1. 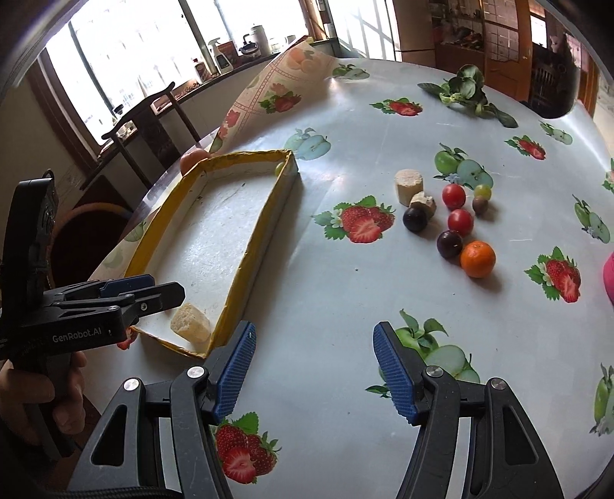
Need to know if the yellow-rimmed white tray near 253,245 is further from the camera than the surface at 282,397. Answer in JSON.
{"answer": true}
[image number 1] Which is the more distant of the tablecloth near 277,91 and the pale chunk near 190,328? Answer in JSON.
{"answer": "tablecloth"}
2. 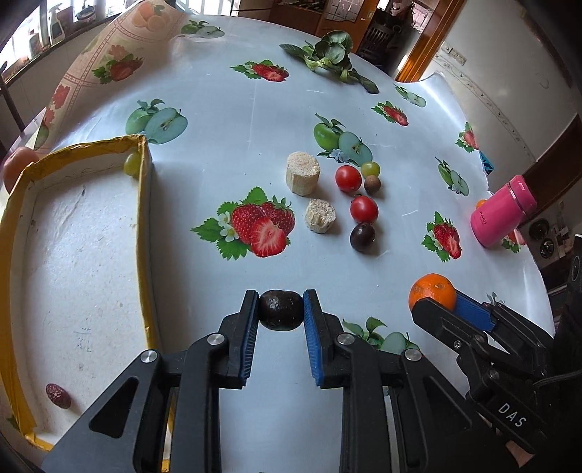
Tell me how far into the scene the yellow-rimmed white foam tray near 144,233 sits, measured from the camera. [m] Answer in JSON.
{"answer_m": 0.154}
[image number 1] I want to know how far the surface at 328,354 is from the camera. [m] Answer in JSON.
{"answer_m": 0.185}
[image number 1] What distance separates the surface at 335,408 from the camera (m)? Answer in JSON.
{"answer_m": 0.156}
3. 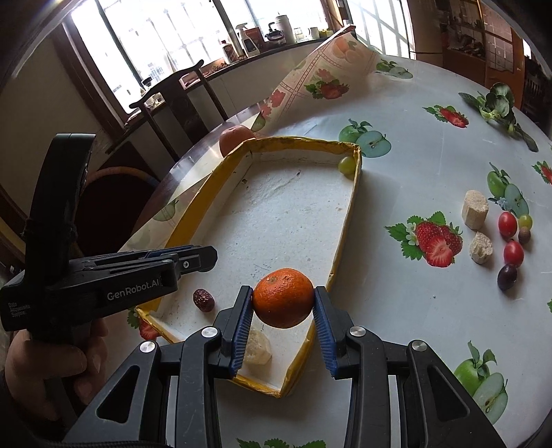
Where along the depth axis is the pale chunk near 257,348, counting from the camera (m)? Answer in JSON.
{"answer_m": 0.147}
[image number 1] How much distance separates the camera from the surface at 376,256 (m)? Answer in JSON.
{"answer_m": 0.231}
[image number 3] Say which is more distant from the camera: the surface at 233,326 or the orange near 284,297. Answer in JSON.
{"answer": "orange near 284,297"}
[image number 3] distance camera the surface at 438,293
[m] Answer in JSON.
{"answer_m": 0.157}
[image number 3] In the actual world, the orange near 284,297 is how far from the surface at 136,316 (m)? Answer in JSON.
{"answer_m": 0.267}
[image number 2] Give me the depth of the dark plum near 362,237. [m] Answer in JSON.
{"answer_m": 0.202}
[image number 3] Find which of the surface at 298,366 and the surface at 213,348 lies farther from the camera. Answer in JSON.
{"answer": "surface at 298,366"}
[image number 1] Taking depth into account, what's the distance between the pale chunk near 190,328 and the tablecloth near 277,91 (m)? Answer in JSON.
{"answer_m": 0.510}
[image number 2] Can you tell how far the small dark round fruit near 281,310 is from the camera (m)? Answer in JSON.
{"answer_m": 0.110}
